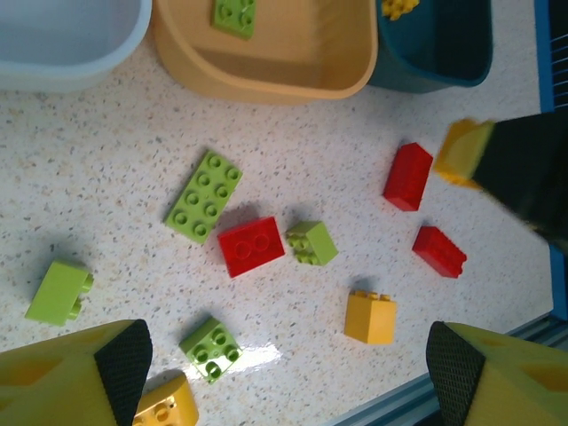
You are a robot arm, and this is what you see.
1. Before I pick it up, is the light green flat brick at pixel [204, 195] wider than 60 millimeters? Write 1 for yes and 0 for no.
0
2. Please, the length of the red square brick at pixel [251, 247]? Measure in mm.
That's around 47 millimeters.
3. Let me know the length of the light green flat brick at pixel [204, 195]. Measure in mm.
I'd put the light green flat brick at pixel [204, 195] at 64 millimeters.
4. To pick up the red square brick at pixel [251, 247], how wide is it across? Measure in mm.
Around 33 millimeters across.
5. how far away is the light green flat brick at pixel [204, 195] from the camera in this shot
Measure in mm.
It's roughly 251 millimeters from the lens.
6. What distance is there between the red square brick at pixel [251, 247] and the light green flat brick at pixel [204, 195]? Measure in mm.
I'd say 51 millimeters.
